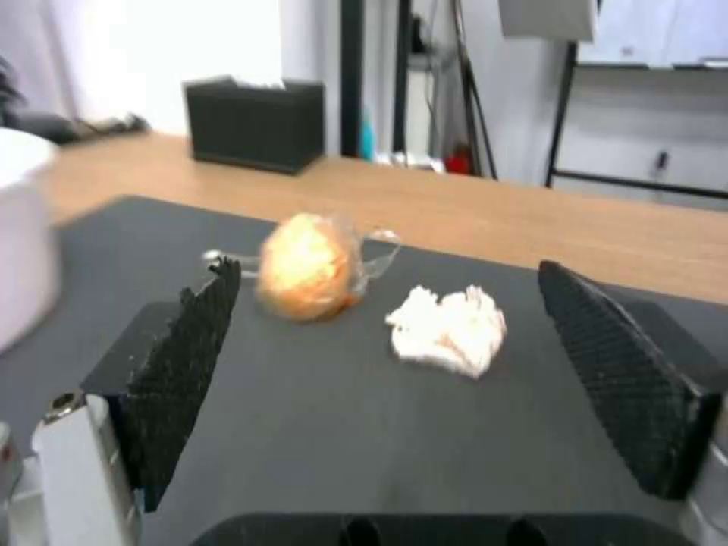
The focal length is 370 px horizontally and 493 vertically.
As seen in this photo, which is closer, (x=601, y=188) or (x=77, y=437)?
(x=77, y=437)

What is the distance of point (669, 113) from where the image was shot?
7.635ft

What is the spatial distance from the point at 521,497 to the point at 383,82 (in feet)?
3.612

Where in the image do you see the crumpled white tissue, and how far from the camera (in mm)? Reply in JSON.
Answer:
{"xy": [449, 340], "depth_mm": 266}

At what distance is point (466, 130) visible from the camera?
2.546 meters

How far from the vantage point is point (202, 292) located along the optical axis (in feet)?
0.324

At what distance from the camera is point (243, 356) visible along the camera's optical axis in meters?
0.274

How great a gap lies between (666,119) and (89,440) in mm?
3107

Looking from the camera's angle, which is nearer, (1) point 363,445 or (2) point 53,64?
(1) point 363,445

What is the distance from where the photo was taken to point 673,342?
83mm

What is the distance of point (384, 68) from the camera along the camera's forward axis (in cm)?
114.5

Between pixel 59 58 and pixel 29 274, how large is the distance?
2.472ft

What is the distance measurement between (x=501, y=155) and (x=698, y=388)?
283.0 cm

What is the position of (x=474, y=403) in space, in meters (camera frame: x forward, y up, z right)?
(0.246, -0.066, 0.073)

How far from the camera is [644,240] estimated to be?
446 mm

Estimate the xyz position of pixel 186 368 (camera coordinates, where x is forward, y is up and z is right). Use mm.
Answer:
(89, -18, -43)

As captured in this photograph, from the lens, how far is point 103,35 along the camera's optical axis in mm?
759
